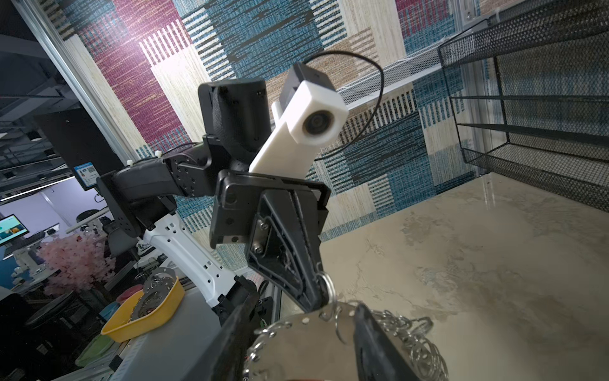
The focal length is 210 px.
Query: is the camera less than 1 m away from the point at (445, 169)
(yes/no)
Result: yes
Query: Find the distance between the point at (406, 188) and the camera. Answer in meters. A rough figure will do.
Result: about 0.74 m
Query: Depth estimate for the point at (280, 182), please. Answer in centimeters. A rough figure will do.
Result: about 18 cm
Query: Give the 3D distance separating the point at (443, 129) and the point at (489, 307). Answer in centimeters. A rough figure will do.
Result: about 50 cm
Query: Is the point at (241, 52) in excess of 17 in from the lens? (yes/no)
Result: yes
